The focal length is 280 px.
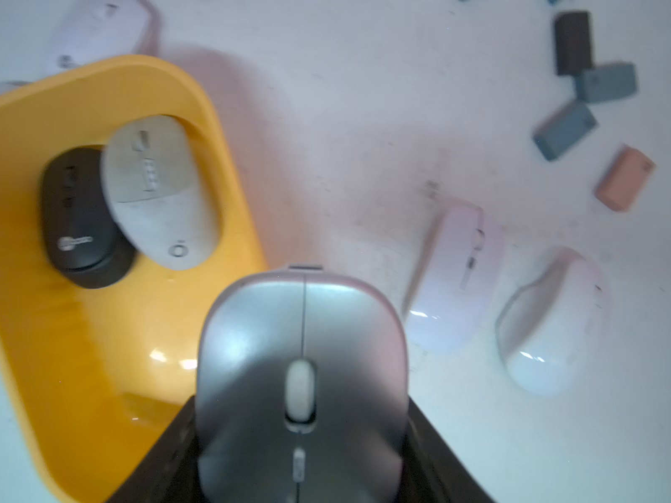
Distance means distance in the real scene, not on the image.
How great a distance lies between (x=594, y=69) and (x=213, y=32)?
326mm

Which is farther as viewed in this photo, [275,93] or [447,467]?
[275,93]

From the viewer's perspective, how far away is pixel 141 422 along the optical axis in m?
0.211

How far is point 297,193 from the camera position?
23.7 cm

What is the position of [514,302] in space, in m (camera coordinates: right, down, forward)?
(0.156, 0.042, 0.271)

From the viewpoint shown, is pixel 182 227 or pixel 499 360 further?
pixel 499 360

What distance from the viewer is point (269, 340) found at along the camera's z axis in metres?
0.074

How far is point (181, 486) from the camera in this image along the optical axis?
66mm

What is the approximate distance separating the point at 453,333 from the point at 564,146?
0.179 meters

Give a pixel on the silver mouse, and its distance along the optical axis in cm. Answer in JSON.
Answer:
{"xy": [301, 369], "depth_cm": 7.5}

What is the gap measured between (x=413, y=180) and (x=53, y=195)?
0.926 ft

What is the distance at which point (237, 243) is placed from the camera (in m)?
0.227

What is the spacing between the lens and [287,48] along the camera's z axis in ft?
0.765

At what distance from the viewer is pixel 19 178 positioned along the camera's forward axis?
0.174 meters

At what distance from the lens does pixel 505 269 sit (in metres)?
0.268

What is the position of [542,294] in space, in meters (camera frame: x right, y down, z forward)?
(0.183, 0.035, 0.275)

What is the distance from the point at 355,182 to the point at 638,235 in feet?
0.864

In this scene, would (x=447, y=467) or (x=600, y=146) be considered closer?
(x=447, y=467)
